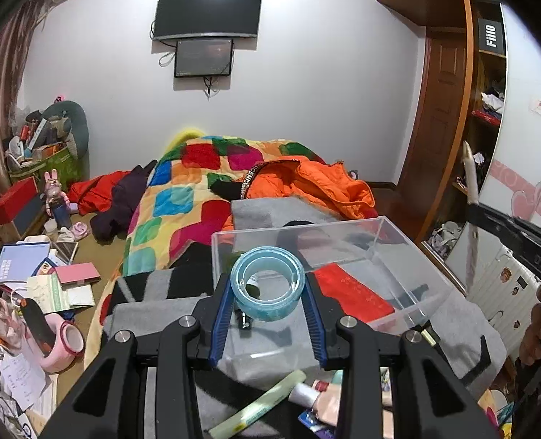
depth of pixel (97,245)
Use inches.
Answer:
26.2
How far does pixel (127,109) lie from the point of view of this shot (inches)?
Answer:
49.5
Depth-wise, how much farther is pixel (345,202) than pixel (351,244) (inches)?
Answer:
7.9
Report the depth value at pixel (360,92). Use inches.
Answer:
65.5
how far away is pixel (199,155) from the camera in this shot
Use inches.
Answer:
31.1
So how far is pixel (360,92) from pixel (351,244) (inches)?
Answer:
75.8
